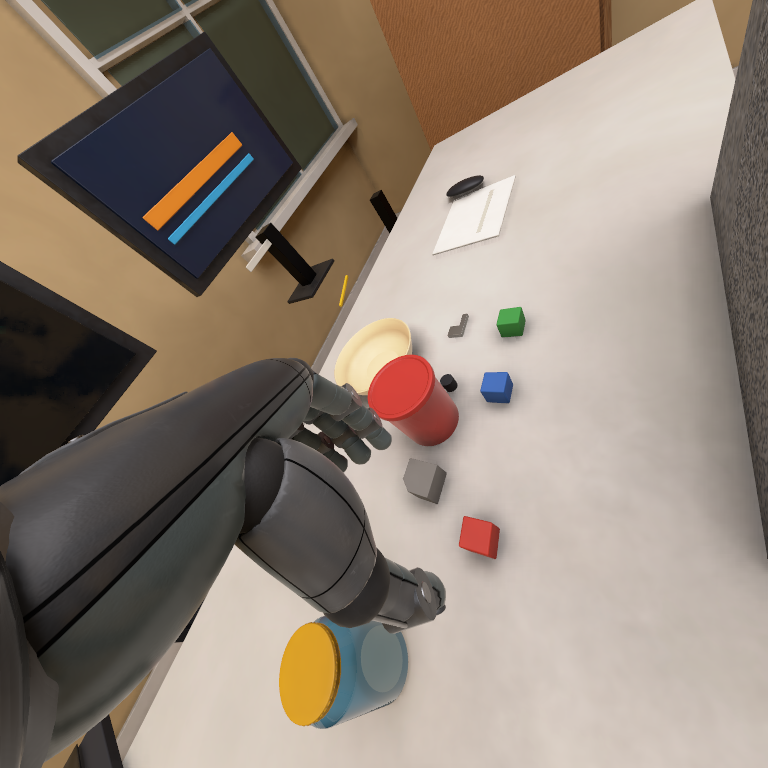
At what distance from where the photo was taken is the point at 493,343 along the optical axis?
1.597 feet

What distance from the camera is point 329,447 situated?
0.221m

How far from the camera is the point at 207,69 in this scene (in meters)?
0.781

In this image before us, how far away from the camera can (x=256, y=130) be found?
887 millimetres

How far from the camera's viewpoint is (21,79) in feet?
3.518

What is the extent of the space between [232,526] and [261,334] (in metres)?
1.895

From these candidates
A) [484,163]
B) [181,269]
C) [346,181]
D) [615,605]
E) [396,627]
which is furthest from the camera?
[346,181]

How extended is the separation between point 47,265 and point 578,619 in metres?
1.816

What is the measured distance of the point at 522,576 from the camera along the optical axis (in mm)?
308

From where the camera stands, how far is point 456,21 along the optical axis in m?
1.049

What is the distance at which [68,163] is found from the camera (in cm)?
59.0

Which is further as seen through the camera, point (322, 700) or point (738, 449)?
point (738, 449)

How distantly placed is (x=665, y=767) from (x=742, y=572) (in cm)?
15.1

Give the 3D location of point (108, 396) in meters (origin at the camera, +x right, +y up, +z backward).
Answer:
(-0.602, -0.027, -0.648)

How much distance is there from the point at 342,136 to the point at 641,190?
2.242 meters

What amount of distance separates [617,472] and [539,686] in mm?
211

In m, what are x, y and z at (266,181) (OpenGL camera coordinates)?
(-0.362, 0.624, -0.914)

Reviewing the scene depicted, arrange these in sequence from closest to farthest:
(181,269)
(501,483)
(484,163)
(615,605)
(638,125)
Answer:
(615,605), (501,483), (638,125), (181,269), (484,163)

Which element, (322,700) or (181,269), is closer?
(322,700)

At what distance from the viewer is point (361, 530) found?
3.74 inches

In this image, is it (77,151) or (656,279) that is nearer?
(656,279)

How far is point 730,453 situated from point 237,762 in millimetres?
643

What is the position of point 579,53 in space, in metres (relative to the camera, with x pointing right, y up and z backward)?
(0.670, 1.133, -1.017)
